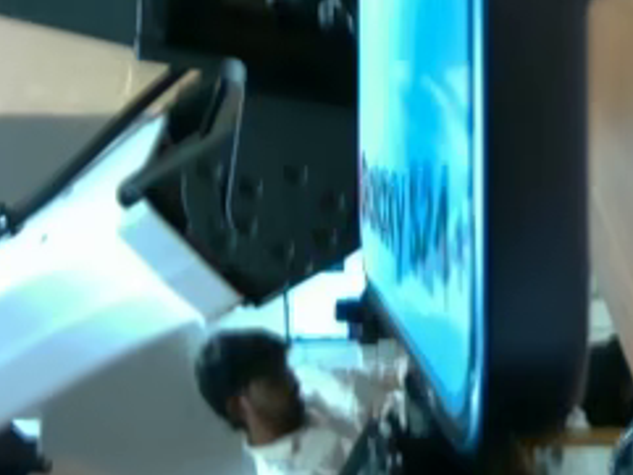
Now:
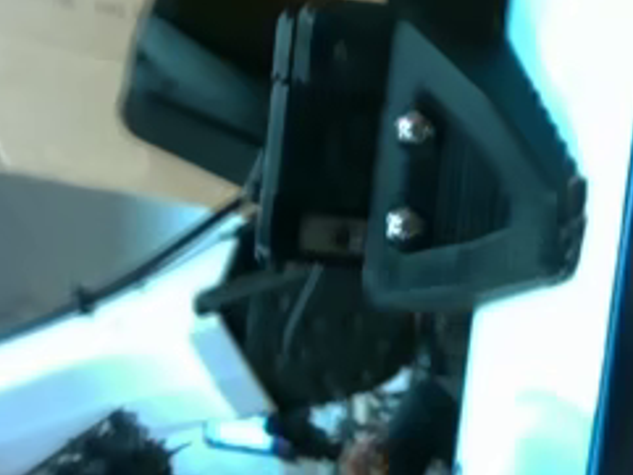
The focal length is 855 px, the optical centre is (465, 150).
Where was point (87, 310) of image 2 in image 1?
[16, 231]
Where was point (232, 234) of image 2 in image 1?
[157, 123]
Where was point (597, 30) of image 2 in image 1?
out of view
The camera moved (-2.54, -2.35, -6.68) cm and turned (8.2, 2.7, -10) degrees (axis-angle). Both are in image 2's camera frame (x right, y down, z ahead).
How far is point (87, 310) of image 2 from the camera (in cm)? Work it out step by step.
Same point in image 1: (16, 231)
Lens distortion: small
Without the rotation = (16, 231) rotated by (-8.2, -2.7, 10) degrees = (-64, 273)
Disparity in x = -64 − 87 = -151 px
Pixels from centre = -64 − 465 = -529 px
Depth = (focal length × move right − pixels from centre × move ahead) ÷ disparity = (855 × (-2.54) − (-529) × (-6.68)) ÷ (-151) = (-2171.7 − 3533.72) ÷ (-151) = -5705.42 ÷ (-151) = 37.8 cm
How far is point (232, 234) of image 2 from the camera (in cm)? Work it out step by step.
Same point in image 1: (157, 123)
Lens distortion: small
Without the rotation = (157, 123) rotated by (-8.2, -2.7, 10) degrees = (109, 188)
Disparity in x = 109 − 232 = -123 px
Pixels from centre = 109 − 465 = -356 px
Depth = (focal length × move right − pixels from centre × move ahead) ÷ disparity = (855 × (-2.54) − (-356) × (-6.68)) ÷ (-123) = (-2171.7 − 2378.08) ÷ (-123) = -4549.78 ÷ (-123) = 37.0 cm
